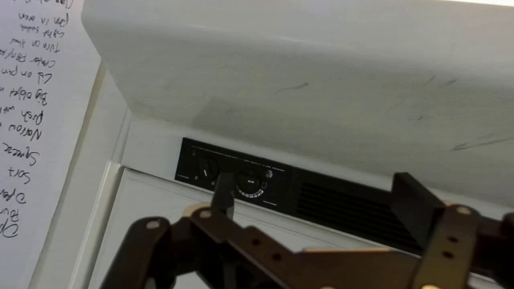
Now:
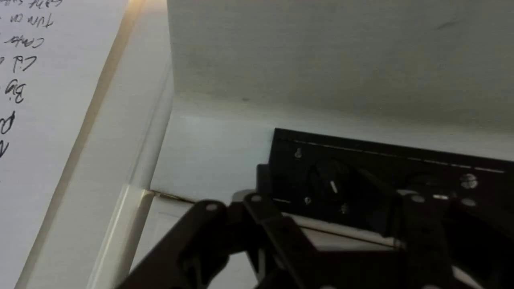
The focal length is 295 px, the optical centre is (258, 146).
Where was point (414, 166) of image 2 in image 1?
[245, 164]
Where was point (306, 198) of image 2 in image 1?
[196, 176]
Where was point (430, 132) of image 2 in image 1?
[255, 147]
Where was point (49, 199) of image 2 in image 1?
[68, 166]
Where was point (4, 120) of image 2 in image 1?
[37, 116]
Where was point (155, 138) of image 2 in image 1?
[124, 134]
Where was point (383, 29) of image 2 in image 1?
[210, 107]
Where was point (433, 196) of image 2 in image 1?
[248, 180]
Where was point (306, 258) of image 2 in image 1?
on the gripper
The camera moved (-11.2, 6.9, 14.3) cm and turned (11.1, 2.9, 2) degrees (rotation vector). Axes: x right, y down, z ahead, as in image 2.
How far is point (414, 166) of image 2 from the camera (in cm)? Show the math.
Match in image 1: (245, 164)
Lens distortion: small
With the camera's turn undone = (245, 164) rotated by (-11.1, -2.9, -2) degrees = (231, 224)
Parallax in x = 231 - 414 = -183 px
Pixels from centre = 231 - 258 = -27 px
Depth = (focal length * move right - pixels from centre * move ahead) / parallax = (295 * (-11.2) - (-27) * 14.3) / (-183) = (-3304 - (-386.1)) / (-183) = -2917.9 / (-183) = 15.9 cm
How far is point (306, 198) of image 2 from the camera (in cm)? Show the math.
Match in image 1: (196, 176)
Lens distortion: small
With the camera's turn undone = (196, 176) rotated by (-11.1, -2.9, -2) degrees = (179, 239)
Parallax in x = 179 - 306 = -127 px
Pixels from centre = 179 - 258 = -79 px
Depth = (focal length * move right - pixels from centre * move ahead) / parallax = (295 * (-11.2) - (-79) * 14.3) / (-127) = (-3304 - (-1129.7)) / (-127) = -2174.3 / (-127) = 17.1 cm
